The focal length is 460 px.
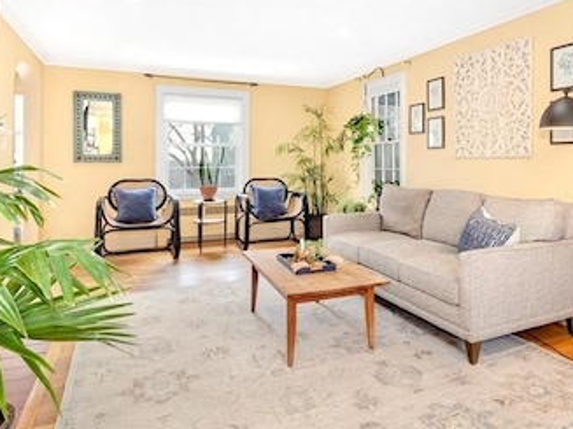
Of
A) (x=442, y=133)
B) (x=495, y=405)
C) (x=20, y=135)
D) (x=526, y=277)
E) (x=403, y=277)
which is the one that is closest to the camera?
(x=495, y=405)

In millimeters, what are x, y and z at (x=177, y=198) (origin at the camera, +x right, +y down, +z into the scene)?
(-1379, -263, 6642)

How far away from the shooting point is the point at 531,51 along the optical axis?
10.2ft

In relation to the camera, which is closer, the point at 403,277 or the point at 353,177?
the point at 403,277

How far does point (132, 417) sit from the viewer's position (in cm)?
237

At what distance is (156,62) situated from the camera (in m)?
5.91

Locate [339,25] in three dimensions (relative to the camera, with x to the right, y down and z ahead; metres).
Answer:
(0.49, -1.73, 4.02)

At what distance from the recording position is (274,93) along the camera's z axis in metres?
6.92

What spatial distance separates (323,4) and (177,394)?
282 centimetres

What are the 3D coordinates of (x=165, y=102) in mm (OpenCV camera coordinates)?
(-1571, -1569, 6572)

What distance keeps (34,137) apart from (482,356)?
5.35m

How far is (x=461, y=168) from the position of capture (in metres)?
4.05

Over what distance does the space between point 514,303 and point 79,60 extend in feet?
18.3

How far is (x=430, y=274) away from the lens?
9.45ft

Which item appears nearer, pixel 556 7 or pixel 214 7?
pixel 556 7

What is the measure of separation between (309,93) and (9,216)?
244 inches

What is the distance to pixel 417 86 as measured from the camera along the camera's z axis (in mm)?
4654

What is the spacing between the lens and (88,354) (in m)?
3.14

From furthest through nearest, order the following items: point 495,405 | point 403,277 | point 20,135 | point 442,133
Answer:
point 20,135 > point 442,133 > point 403,277 > point 495,405

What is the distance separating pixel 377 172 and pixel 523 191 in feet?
8.23

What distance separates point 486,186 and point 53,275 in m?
3.39

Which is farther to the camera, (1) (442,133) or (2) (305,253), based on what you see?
(1) (442,133)

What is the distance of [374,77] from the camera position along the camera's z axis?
5.55m
